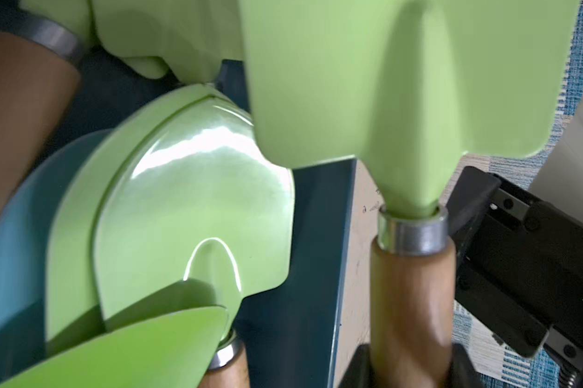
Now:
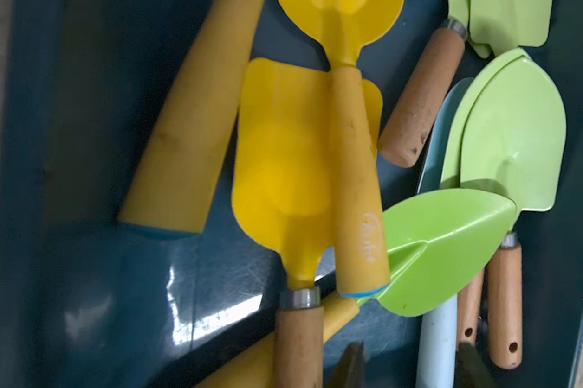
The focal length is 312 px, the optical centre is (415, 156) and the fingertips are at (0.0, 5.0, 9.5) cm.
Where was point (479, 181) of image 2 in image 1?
[151, 297]
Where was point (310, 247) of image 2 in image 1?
out of view
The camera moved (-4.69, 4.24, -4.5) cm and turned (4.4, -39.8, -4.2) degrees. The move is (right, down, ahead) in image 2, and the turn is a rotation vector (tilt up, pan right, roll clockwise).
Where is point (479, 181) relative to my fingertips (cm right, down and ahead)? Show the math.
In image 1: (151, 297)
Lens distortion: small
Without the rotation = (151, 297) rotated by (-4.4, 39.8, 4.2) degrees = (402, 279)
Parallax in y = 279 - 181 = 98 px
Pixels from centre = 279 - 156 = 123 px
Depth = (focal length × move down - pixels from centre × move ahead) / parallax = (312 × 4.24 - 123 × (-4.5)) / 98 = (1322.88 - (-553.5)) / 98 = 1876.38 / 98 = 19.1 cm
Right of the camera ≈ 4.0 cm
Down from the camera ≈ 1.4 cm
From the fingertips = (right, down, depth) - fingertips = (4.0, 1.4, 19.1) - (0.0, 5.0, 9.5) = (4.0, -3.6, 9.6) cm
Between the fingers? no
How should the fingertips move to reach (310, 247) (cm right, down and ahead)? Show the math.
In image 1: out of view, so can't triangulate
Depth ≈ 15.1 cm
Right of the camera ≈ -5.1 cm
Down from the camera ≈ 4.2 cm
From the fingertips = (right, down, depth) - fingertips = (-5.1, 4.2, 15.1) - (0.0, 5.0, 9.5) = (-5.1, -0.8, 5.6) cm
Between the fingers? no
